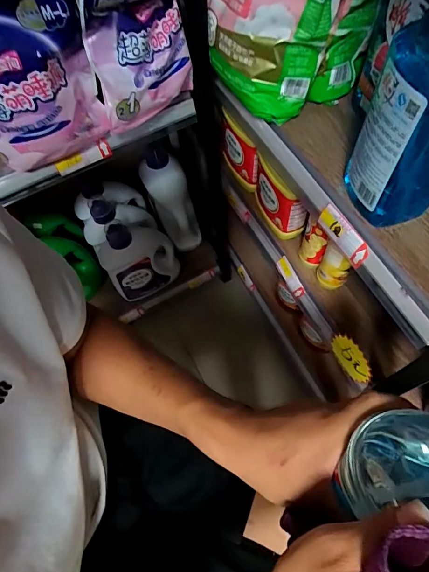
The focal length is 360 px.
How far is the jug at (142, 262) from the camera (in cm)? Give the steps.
Edges: (110, 224), (154, 294)
Real size ≈ 23.7 cm
Size in pixels = √((154 - 110)² + (294 - 224)²) = 83 px
Depth = focal length × real size / size in pixels = 360 × 23.7 / 83 = 102.8 cm
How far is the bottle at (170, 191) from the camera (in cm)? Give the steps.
Edges: (150, 147), (196, 248)
Real size ≈ 32.4 cm
Size in pixels = √((196 - 150)² + (248 - 147)²) = 111 px
Depth = focal length × real size / size in pixels = 360 × 32.4 / 111 = 105.1 cm
